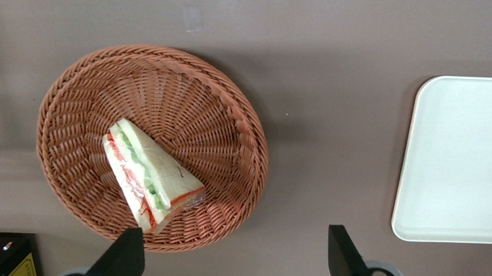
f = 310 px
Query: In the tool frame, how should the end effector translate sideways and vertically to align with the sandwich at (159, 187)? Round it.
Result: left: 10 cm; down: 6 cm
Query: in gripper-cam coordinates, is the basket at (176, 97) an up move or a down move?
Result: up
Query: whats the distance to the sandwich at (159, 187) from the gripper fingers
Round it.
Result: 22 cm
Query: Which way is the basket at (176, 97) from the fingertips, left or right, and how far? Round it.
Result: left: 9 cm
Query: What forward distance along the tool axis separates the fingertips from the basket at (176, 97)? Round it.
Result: 26 cm
